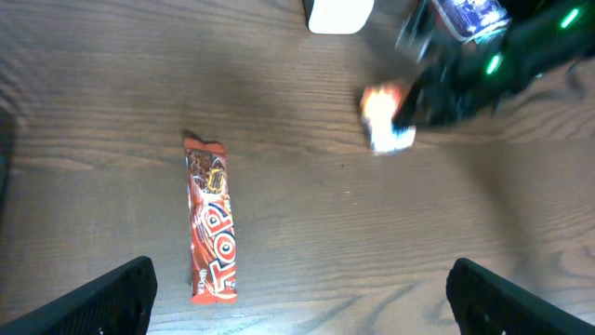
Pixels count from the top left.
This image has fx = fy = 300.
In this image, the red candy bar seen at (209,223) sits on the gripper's left.
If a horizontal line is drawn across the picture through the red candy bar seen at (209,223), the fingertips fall below it.
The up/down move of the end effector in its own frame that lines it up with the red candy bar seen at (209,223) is 12.2 cm down.
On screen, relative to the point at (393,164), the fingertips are lower.
